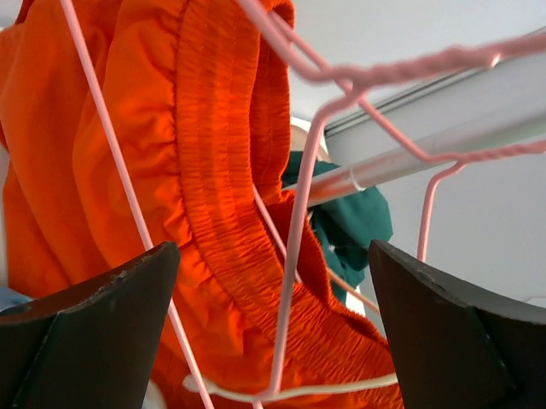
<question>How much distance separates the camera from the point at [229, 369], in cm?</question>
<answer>25.4 cm or so.</answer>
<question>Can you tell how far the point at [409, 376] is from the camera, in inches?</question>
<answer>4.1 in or so.</answer>
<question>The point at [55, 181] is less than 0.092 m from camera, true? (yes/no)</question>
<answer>no</answer>
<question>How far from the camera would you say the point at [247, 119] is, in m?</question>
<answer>Looks like 0.199 m.</answer>
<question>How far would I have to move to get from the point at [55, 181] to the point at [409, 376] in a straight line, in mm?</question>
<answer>236 mm</answer>
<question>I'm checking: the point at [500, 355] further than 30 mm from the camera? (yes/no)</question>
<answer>yes</answer>
